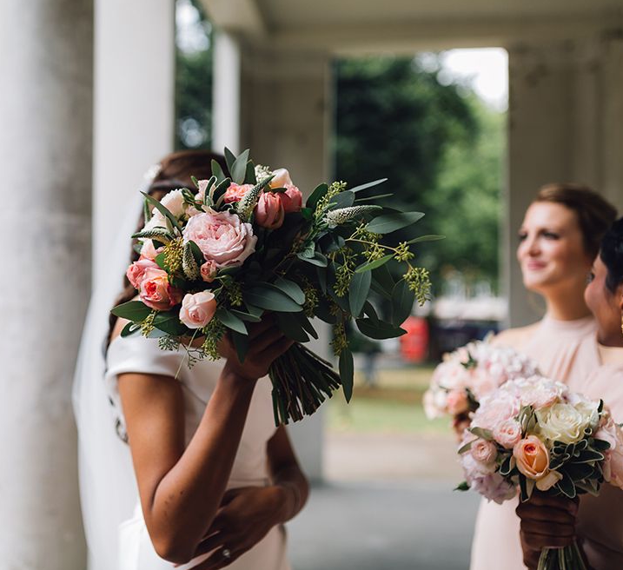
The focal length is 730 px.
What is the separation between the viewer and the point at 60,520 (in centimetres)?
286

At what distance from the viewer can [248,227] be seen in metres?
1.48

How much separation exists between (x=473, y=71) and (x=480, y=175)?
10.4 ft

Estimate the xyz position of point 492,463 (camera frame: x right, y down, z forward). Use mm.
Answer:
(459, 454, 1862)

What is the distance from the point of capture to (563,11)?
283 inches

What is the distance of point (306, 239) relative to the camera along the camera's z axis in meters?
1.55

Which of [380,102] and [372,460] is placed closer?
[372,460]

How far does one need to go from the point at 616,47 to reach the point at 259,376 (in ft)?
21.5

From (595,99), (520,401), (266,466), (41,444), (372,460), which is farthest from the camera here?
(372,460)

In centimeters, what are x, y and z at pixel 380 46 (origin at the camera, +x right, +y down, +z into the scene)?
(72, -251, 770)

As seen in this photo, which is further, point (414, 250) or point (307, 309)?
point (414, 250)

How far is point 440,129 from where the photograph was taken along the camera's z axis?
752 inches

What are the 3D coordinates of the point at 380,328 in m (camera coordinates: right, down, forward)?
(0.15, 0.10, 1.59)

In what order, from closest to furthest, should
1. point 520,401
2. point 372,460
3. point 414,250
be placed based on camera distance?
point 520,401, point 372,460, point 414,250

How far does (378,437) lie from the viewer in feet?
39.4

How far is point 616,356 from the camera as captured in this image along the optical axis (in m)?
2.71

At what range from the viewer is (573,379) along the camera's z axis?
2860 millimetres

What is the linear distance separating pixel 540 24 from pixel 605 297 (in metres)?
6.03

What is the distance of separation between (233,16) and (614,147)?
3795mm

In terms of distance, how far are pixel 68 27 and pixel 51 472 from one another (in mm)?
1773

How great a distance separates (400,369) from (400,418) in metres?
6.51

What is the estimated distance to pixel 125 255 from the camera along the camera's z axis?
2.36 meters

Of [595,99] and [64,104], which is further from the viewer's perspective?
[595,99]
